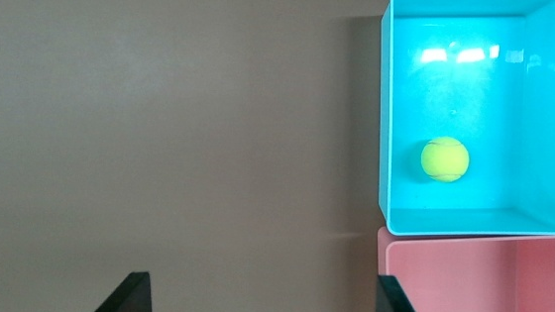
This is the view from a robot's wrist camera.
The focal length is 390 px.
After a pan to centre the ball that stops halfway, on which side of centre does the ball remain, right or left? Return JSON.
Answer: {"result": "right"}
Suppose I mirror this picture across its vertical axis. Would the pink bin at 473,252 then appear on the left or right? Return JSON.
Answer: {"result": "left"}
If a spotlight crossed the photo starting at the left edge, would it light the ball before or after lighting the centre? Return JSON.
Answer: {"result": "after"}
